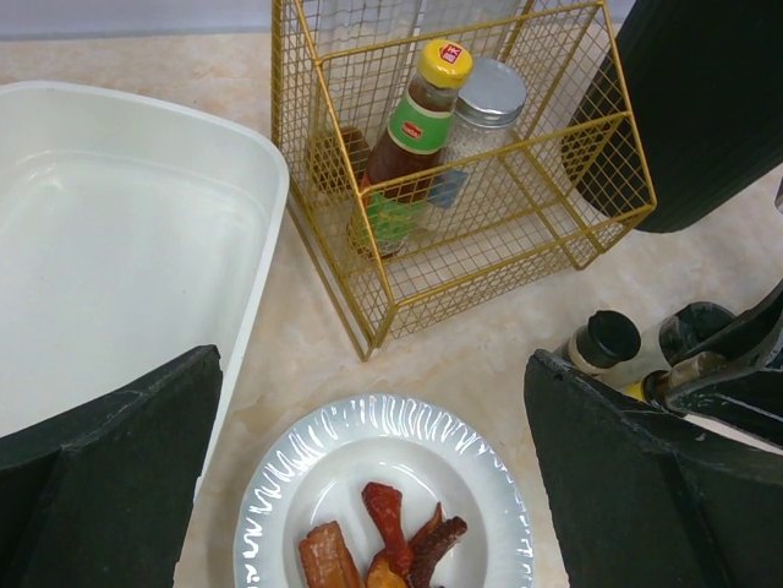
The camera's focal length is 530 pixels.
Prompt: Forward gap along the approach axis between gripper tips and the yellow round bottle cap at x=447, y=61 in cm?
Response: 22.6 centimetres

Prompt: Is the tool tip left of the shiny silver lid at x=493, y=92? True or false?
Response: true

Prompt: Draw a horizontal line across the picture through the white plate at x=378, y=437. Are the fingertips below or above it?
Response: above

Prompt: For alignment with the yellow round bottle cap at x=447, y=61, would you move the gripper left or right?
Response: right

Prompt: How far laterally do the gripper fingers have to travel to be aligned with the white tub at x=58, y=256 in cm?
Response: left by 26.9 centimetres

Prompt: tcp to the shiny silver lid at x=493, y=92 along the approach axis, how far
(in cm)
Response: 26.5 centimetres

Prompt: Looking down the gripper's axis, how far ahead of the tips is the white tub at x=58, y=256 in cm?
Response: 23.8 centimetres

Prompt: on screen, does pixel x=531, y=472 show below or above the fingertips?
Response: below

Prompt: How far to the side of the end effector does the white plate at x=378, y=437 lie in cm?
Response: right by 0.9 centimetres

